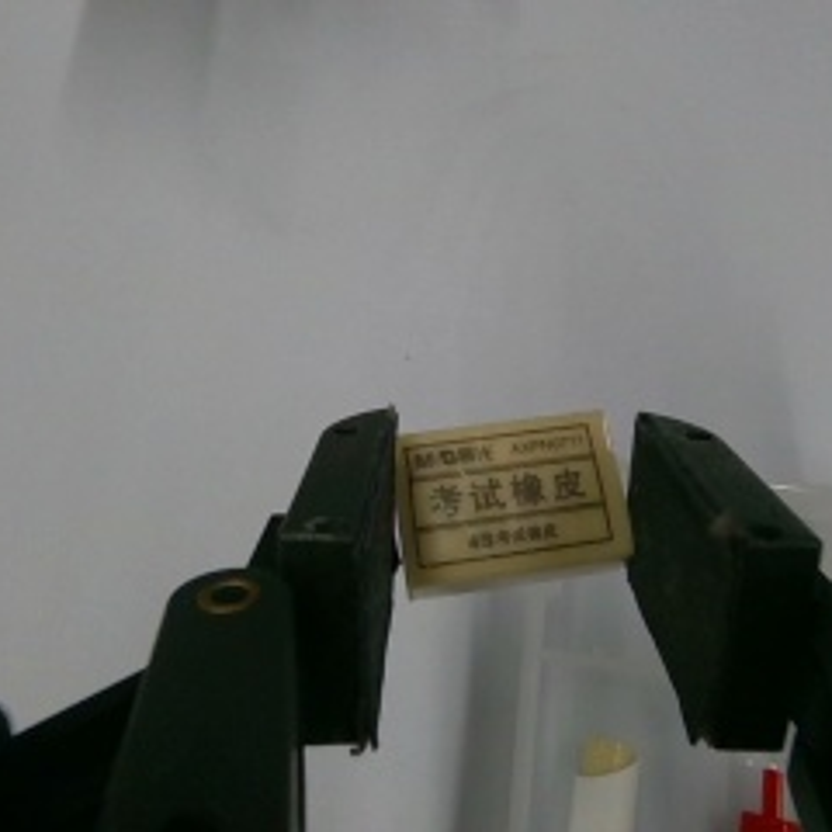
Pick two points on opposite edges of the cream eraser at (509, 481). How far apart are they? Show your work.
Real size ~ 1.8 cm
Endpoints: (502, 425), (521, 576)
Apparent size = sqrt((521 - 502)**2 + (576 - 425)**2) = 152 px
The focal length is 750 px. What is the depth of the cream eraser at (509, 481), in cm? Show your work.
Distance = focal length * real size / apparent size = 750 * 1.8 / 152 = 8.9 cm
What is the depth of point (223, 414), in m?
0.18
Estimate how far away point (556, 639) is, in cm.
16.8
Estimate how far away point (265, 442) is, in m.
0.18
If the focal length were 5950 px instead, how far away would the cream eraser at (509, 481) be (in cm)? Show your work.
Distance = focal length * real size / apparent size = 5950 * 1.8 / 152 = 70.5 cm
